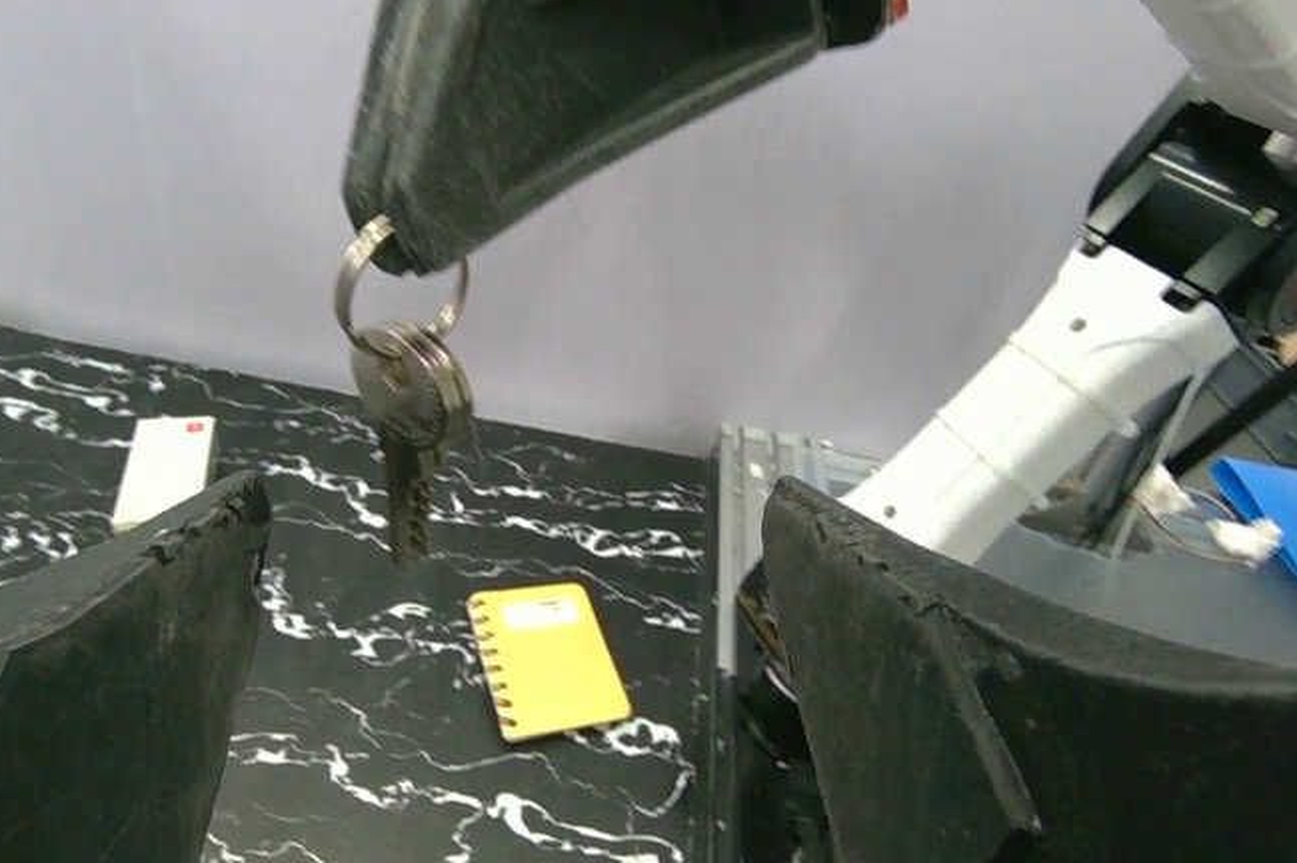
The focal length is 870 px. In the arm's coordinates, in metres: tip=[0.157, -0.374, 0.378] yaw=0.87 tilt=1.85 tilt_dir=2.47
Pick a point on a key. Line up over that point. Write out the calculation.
Key: at (412, 384)
Going straight down, the gripper lands at: (516, 494)
Offset right in the image ≈ -0.018 m
Offset up in the image ≈ -0.016 m (measured in the arm's xy plane; from this camera angle, the point appears above the landing spot)
Image right, in the arm's axes = (cos(yaw), sin(yaw)) = (cos(0.87), sin(0.87)) = (0.645, 0.764)
Image up, in the arm's axes = (-sin(yaw), cos(yaw)) = (-0.764, 0.645)
Move = offset right × image right + offset up × image up = -0.018 × (0.645, 0.764) + (-0.016) × (-0.764, 0.645) = (0.001, -0.024) m
New position = tip + move = (0.157, -0.374) + (0.001, -0.024) = (0.158, -0.398) m
Distance to move = √(0.001² + (-0.024)²) = 0.024 m
Lined up before the move (within 0.02 m)? 0.024 ≥ 0.02, so no
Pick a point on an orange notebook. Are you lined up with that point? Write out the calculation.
Orange notebook: at (554, 682)
Going straight down, the gripper lands at: (516, 494)
Offset right in the image ≈ 0.052 m
Offset up in the image ≈ 0.224 m (measured in the arm's xy plane; from this camera angle, the point appears below the landing spot)
Image right, in the arm's axes = (cos(yaw), sin(yaw)) = (cos(0.87), sin(0.87)) = (0.645, 0.764)
Image up, in the arm's axes = (-sin(yaw), cos(yaw)) = (-0.764, 0.645)
Move = offset right × image right + offset up × image up = 0.052 × (0.645, 0.764) + 0.224 × (-0.764, 0.645) = (-0.138, 0.184) m
New position = tip + move = (0.157, -0.374) + (-0.138, 0.184) = (0.019, -0.190) m
Distance to move = √((-0.138)² + 0.184²) = 0.230 m
Lined up (within 0.02 m)? 0.230 ≥ 0.02, so no
